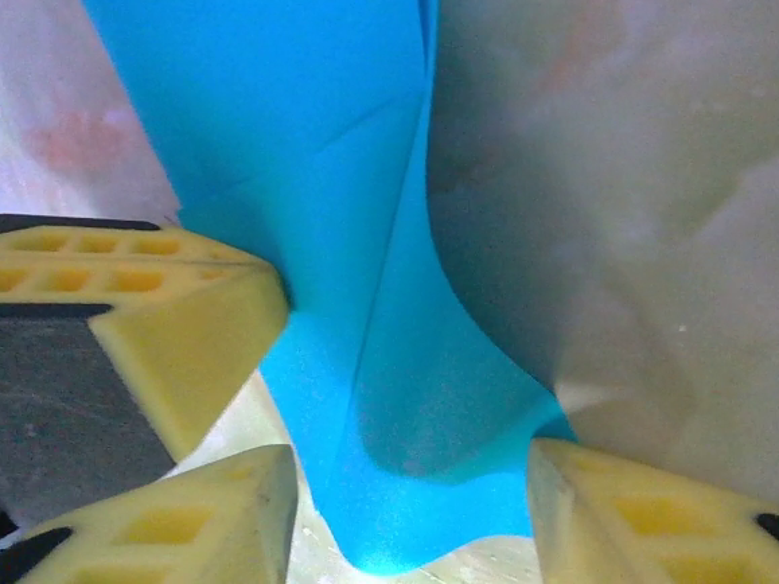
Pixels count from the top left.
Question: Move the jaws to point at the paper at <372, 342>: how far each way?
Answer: Left by 0.8 cm, up by 1.2 cm.

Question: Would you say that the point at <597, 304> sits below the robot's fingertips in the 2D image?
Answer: No.

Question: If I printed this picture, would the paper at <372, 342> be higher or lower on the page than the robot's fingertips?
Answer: Higher.

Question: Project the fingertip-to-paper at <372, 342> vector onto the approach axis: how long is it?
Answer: About 2.1 cm.

